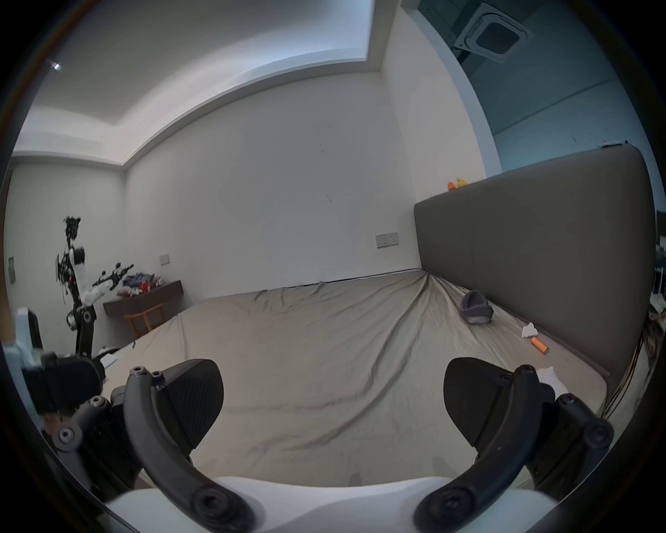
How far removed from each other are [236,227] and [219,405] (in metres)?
1.67

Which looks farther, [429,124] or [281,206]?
[281,206]

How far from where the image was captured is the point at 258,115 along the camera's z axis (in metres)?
1.32

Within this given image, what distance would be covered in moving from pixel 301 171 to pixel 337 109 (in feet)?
2.11

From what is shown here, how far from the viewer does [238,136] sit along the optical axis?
1.36m

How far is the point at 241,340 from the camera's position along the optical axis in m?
0.76

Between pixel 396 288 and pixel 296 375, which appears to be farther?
pixel 396 288

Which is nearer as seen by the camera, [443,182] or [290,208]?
[443,182]

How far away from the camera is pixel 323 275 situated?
153.9 cm

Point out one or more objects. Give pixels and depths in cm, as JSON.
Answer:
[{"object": "small grey basket", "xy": [476, 313], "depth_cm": 52.8}]

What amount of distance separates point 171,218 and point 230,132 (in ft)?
3.37

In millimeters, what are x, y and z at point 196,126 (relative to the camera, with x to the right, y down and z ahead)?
(-1395, -1431, 1345)

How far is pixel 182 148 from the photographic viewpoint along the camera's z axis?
138.7cm

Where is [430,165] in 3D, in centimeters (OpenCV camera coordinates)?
(61.0, -63.3, 102.9)

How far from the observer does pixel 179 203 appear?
1485 mm

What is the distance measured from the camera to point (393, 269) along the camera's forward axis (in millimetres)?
1503

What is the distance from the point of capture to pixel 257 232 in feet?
4.94

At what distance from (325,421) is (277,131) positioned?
183.3 centimetres
